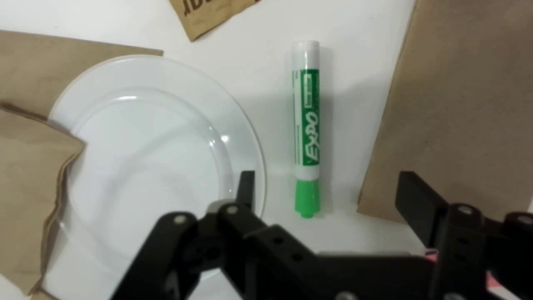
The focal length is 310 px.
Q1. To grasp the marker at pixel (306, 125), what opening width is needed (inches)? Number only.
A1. 0.7

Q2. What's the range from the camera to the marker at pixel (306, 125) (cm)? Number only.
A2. 20.2

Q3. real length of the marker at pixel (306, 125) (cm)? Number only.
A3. 12.0

